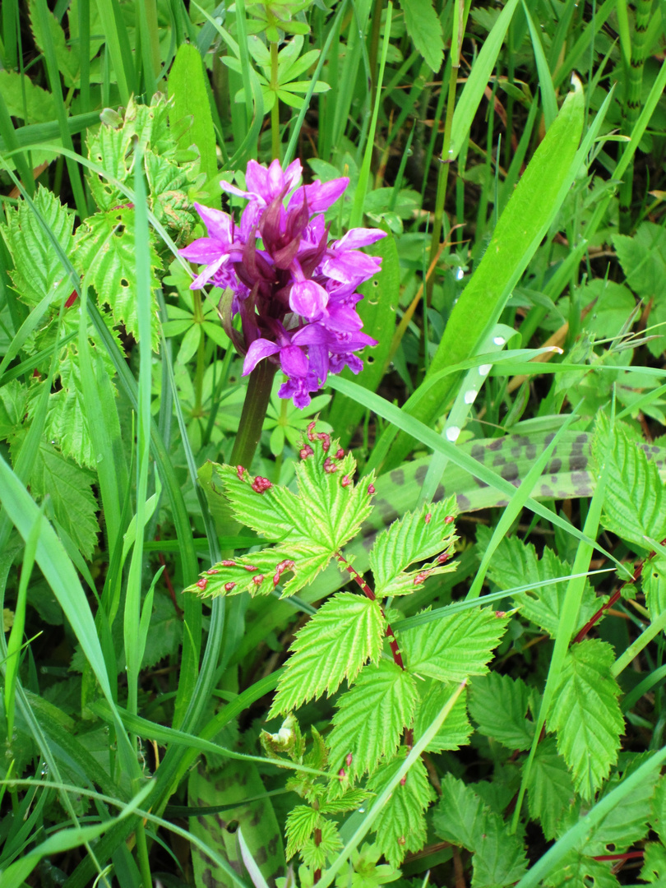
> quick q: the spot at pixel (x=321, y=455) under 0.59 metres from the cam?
yes
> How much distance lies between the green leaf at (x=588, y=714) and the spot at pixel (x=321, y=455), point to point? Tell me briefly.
Best guess: 0.098 metres.
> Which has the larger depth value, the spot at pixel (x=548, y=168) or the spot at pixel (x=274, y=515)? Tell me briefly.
Probably the spot at pixel (x=548, y=168).
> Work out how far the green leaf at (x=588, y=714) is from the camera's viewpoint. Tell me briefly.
Maybe 0.248 metres.
